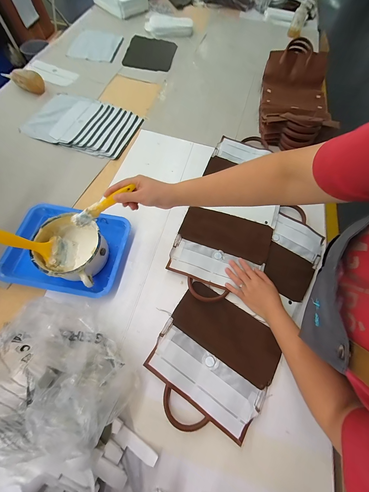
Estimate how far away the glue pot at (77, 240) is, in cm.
46.5
